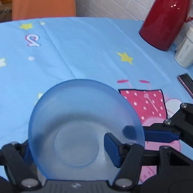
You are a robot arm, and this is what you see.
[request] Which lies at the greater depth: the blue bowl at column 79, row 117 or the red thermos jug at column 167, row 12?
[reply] Farther: the red thermos jug
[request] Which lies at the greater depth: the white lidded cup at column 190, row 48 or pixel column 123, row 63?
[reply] Farther: the white lidded cup at column 190, row 48
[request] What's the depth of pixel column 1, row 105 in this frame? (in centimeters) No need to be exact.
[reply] Looks like 23 cm.
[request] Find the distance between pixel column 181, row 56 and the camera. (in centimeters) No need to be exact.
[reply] Somewhere near 51 cm.
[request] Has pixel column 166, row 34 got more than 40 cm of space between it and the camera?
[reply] yes
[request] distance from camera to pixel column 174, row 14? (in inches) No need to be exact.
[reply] Somewhere near 18 in.
